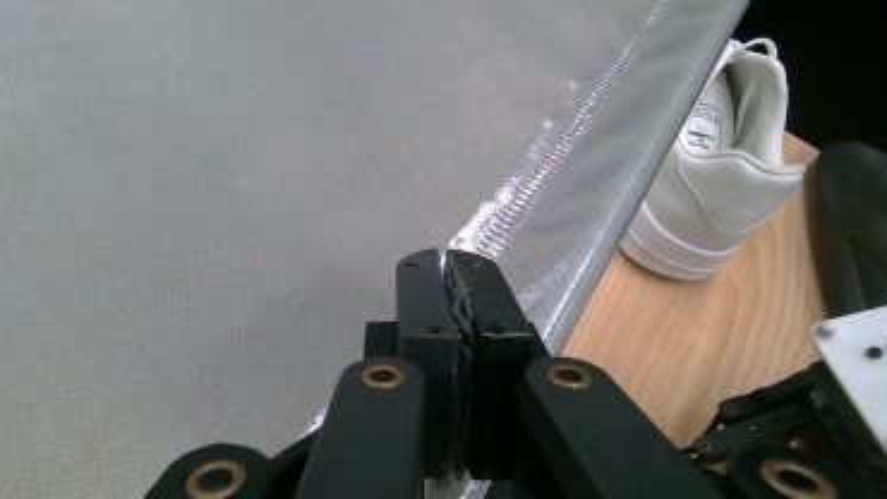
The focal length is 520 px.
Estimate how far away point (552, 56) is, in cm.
16.6
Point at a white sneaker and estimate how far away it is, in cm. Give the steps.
Location: (725, 183)
Opposite edges: (674, 277), (784, 75)
Size in pixels = sqrt((784 - 674)^2 + (277 - 75)^2) = 230 px
Real size ≈ 14.2 cm
Depth = focal length * real size / size in pixels = 520 * 14.2 / 230 = 32.1 cm
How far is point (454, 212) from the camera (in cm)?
13.3
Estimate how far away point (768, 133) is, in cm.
33.8
